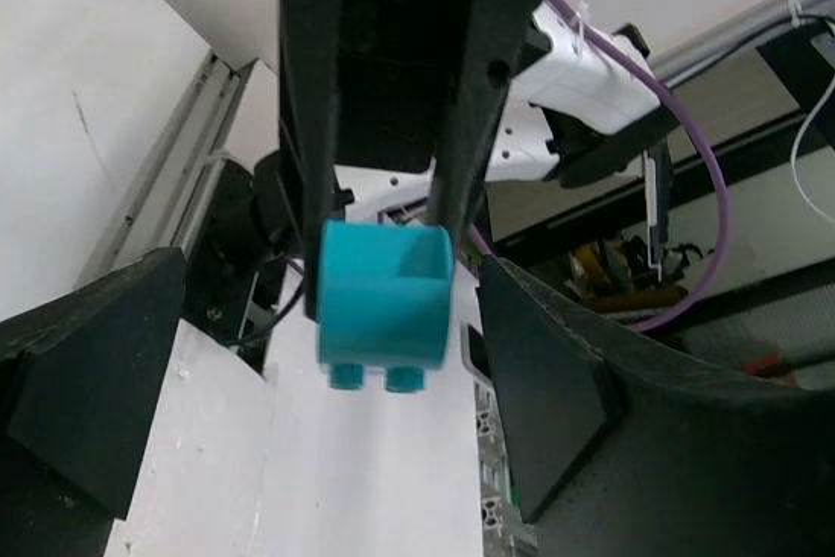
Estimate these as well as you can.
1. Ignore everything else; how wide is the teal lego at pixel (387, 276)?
I'd put it at 31 mm.
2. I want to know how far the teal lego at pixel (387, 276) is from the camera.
The camera is 144 mm from the teal lego at pixel (387, 276).
